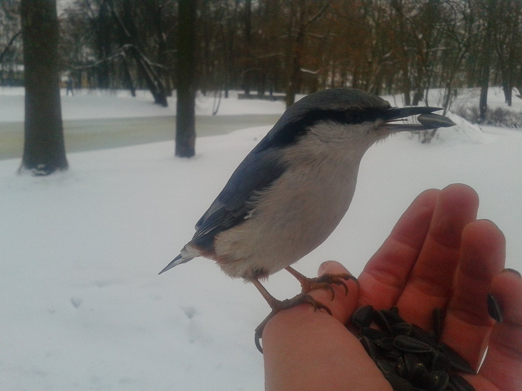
Q1. Actual length of the black sunflower seed at (411,344), please. A rough figure will do. Tell me briefly.
A1. It measures roughly 14 mm.

Q2. Judging by the image, how wide do you think the nuthatch bird is? A rough figure will do. Tell me briefly.
A2. I'd say 49 mm.

Q3. Tell me the width of the black sunflower seed at (411,344) in the real world. A rough figure will do. Tell me briefly.
A3. Around 5 mm across.

Q4. Looking at this photo, what's the depth of the nuthatch bird? A rough figure will do. Tell me briefly.
A4. 134 mm.

Q5. What is the direct line distance between the nuthatch bird at (297,189) and the black sunflower seed at (411,344)? A rough figure will do. Tell me briefly.
A5. About 68 mm, straight-line.

